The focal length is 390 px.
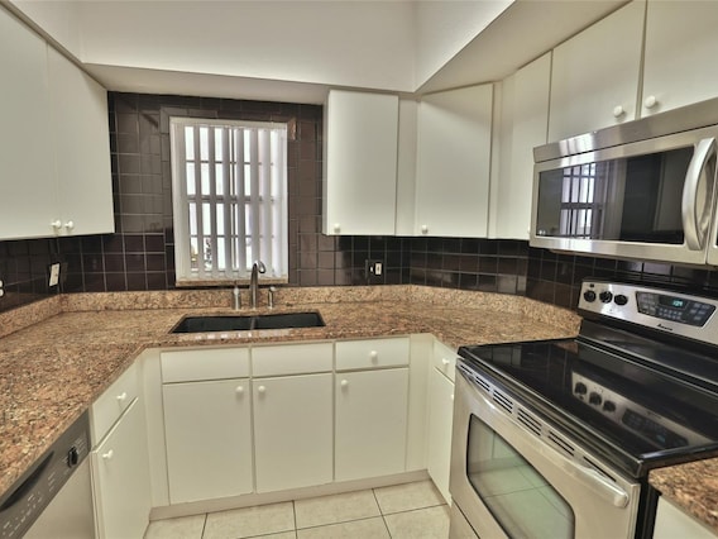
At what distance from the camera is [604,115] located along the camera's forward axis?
4.48ft

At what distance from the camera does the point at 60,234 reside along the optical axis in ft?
5.38

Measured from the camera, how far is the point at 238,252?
7.82 feet

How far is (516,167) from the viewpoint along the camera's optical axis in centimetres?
188

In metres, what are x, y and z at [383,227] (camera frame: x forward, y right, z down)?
(2.20, 0.14, -0.24)

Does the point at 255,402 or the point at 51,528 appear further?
the point at 255,402

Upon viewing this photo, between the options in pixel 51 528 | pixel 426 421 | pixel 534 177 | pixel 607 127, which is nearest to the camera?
pixel 51 528

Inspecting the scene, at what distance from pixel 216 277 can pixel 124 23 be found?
133 cm

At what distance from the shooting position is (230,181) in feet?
7.60

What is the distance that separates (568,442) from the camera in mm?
1019

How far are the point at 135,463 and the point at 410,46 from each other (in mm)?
2346

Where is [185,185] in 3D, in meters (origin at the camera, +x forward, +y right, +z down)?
(2.27, -1.02, -0.49)

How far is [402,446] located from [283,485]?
2.07 feet

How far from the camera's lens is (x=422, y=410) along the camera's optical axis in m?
2.03

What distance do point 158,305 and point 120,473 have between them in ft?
3.42

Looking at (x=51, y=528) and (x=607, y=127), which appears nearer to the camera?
(x=51, y=528)

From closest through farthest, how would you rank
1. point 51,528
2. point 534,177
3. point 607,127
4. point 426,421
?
point 51,528 < point 607,127 < point 534,177 < point 426,421

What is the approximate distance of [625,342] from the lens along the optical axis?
59.0 inches

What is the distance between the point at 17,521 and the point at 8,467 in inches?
5.3

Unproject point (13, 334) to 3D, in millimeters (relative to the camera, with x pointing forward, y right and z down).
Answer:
(1741, -1545, 291)

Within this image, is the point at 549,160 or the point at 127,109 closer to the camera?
the point at 549,160

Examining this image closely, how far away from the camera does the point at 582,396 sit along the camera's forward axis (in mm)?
1167

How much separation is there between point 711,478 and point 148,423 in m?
1.92
